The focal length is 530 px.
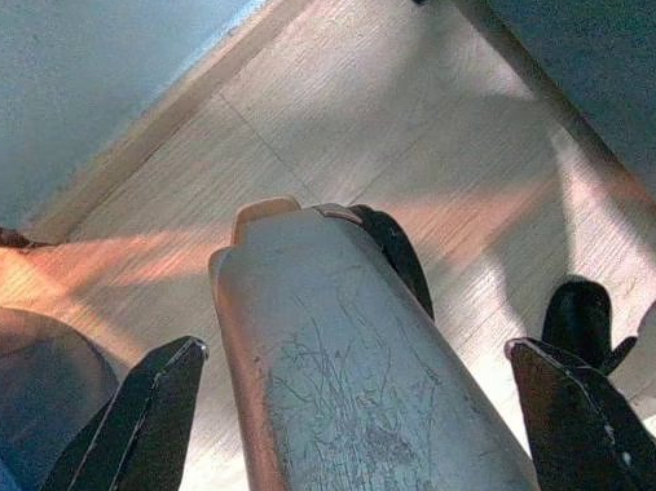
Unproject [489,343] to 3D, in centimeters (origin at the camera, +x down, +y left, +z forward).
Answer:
(10.9, -18.0, 58.7)

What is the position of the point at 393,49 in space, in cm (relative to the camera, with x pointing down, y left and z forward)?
(-21.8, -7.3, 59.4)

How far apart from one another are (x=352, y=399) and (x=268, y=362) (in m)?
0.028

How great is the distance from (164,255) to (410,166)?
286 millimetres

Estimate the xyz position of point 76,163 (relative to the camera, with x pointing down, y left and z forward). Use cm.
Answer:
(-8.0, 24.3, 50.9)

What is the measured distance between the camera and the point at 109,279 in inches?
22.06

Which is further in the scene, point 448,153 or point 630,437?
point 448,153

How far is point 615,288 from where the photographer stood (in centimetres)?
61.2

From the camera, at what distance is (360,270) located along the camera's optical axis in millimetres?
167

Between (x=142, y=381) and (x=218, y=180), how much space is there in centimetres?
49.1

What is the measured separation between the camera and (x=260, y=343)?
0.143 meters

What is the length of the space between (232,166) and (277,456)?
1.565ft

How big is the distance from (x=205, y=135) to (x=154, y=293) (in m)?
0.179

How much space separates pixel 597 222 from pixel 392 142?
25.6 cm

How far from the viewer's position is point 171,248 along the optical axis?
1.857 ft

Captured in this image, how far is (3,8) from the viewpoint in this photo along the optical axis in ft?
0.899

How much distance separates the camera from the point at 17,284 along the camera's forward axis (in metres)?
0.557

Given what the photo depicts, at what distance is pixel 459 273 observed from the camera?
0.582 metres

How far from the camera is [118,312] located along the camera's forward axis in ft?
1.827

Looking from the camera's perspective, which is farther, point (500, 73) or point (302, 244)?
point (500, 73)

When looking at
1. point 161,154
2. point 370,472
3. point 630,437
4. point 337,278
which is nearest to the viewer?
point 630,437

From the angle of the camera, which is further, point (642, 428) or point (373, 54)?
point (373, 54)

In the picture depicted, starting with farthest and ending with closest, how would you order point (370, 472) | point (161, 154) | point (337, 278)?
point (161, 154), point (337, 278), point (370, 472)
